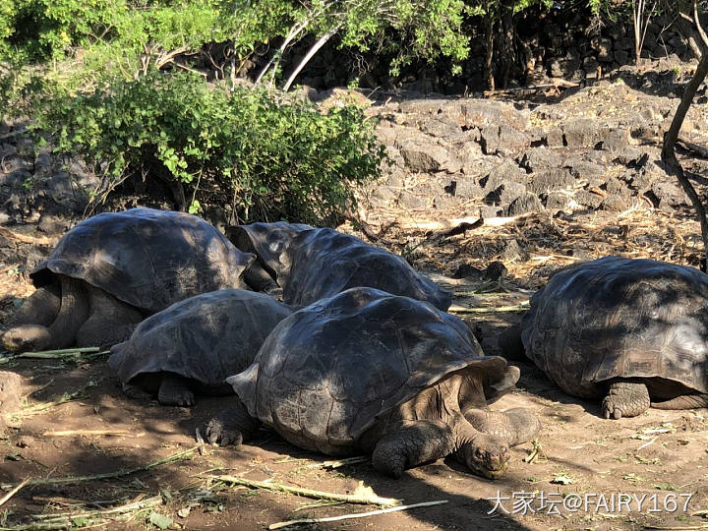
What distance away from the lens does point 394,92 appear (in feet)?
75.5

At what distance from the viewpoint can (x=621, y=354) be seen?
461cm

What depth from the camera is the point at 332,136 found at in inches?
380

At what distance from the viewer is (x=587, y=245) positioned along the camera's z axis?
10.5 metres

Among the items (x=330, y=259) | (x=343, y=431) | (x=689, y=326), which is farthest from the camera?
(x=330, y=259)

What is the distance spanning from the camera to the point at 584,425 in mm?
4512

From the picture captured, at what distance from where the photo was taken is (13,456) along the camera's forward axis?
3.93 m

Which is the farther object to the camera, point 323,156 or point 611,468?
point 323,156

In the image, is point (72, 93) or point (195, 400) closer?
point (195, 400)

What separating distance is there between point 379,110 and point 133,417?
52.3 ft

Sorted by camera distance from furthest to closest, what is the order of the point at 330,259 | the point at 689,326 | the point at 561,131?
the point at 561,131 → the point at 330,259 → the point at 689,326

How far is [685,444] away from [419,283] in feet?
7.41

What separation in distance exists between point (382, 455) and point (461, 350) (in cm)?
64

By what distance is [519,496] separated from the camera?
3480 mm

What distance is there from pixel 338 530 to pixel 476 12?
1911cm

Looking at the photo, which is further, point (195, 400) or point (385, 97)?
point (385, 97)

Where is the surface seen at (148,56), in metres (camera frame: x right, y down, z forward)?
(-3.99, -4.07, 16.59)

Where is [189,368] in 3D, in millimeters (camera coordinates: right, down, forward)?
(-929, 579, 4809)

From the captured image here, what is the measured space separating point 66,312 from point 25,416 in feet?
6.10

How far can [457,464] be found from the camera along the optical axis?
3896mm

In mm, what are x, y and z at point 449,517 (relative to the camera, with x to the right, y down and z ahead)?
(370, 973, 3289)

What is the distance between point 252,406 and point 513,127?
49.4ft

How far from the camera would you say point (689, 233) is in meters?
10.9
